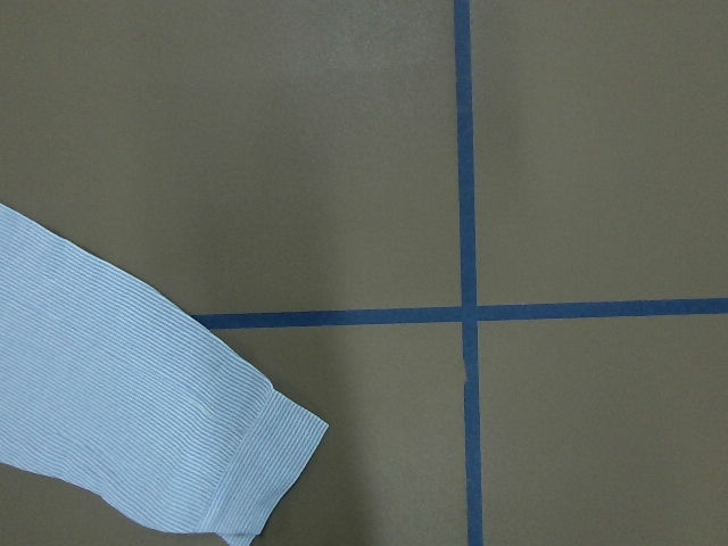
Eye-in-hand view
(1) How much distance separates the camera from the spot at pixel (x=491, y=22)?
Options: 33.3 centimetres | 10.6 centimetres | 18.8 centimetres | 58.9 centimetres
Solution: 33.3 centimetres
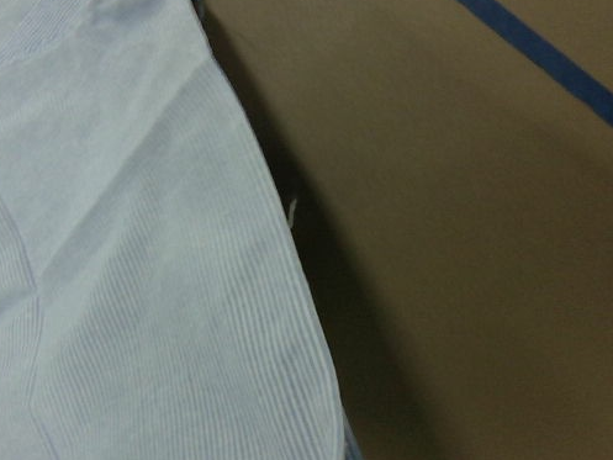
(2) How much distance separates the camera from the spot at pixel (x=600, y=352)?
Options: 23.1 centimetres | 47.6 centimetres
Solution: 23.1 centimetres
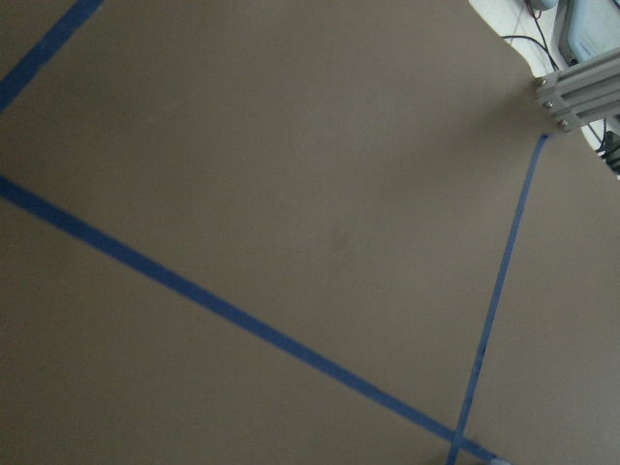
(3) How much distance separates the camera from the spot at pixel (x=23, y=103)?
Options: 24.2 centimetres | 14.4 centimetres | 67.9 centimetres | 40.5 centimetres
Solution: 24.2 centimetres
